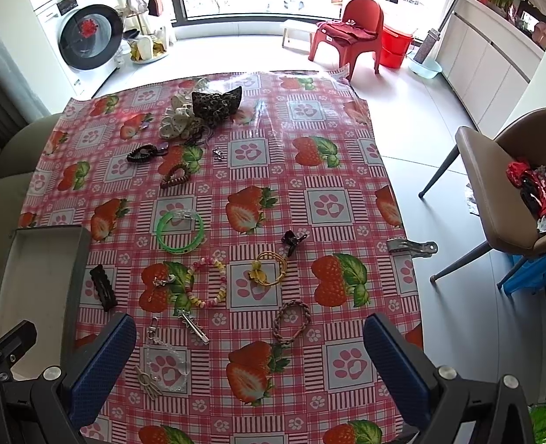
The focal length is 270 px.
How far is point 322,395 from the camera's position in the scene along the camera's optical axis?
29.9 cm

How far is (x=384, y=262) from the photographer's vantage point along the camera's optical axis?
393mm

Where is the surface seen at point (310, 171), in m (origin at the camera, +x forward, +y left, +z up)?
(0.468, -0.066, 0.090)

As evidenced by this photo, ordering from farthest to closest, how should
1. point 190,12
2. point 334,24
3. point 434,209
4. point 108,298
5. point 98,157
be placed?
point 190,12
point 334,24
point 434,209
point 98,157
point 108,298

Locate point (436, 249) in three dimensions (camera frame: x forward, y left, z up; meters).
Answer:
(0.417, -0.293, -0.044)

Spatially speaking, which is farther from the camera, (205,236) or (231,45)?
(231,45)

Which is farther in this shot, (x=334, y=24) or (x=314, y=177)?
(x=334, y=24)

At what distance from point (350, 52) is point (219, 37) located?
1.192 metres

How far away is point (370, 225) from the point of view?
422mm

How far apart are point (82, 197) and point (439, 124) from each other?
1.845m

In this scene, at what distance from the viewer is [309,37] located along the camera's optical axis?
1639 millimetres

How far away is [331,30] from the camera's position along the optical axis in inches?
53.29

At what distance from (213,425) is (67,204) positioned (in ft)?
1.593

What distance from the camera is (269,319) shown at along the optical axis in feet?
1.140

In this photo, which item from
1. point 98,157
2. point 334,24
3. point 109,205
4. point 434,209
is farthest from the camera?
point 334,24

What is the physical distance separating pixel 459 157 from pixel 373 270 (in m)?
1.391

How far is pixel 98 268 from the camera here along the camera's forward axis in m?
0.364

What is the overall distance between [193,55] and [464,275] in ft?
7.355

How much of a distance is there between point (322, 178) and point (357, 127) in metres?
0.170

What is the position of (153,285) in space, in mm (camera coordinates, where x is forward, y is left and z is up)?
(363, 176, -94)

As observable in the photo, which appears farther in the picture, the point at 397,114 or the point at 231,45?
the point at 231,45

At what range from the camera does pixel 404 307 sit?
1.175ft

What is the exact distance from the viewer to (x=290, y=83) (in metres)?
0.601
